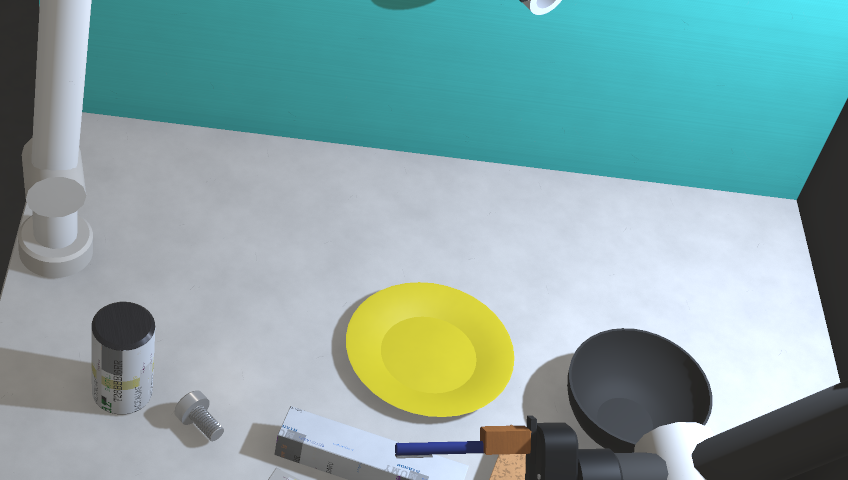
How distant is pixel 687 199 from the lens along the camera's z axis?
197.8 centimetres

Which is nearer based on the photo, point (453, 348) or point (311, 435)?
point (311, 435)

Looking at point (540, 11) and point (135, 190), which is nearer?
point (540, 11)

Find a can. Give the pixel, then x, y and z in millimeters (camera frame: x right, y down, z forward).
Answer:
(122,357), at (-315, 123, 1512)

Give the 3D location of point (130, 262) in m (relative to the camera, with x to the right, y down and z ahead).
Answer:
(-0.353, 0.027, 1.740)

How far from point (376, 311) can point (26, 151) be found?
1.460 ft

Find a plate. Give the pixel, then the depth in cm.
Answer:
(430, 349), 171.9 cm

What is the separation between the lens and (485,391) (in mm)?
1677

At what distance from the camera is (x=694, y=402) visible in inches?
66.15

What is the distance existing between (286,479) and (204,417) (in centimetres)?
14.0

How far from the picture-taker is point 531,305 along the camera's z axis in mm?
1799

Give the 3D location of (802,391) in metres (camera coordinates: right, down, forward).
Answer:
(0.465, 0.186, 1.775)

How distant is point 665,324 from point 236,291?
53.5 cm

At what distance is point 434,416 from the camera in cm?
163.6

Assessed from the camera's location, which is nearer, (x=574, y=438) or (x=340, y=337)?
(x=574, y=438)

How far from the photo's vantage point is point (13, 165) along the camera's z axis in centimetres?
311.2

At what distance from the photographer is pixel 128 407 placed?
157.9 centimetres

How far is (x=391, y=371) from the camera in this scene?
168.7 centimetres

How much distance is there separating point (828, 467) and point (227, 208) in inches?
33.13
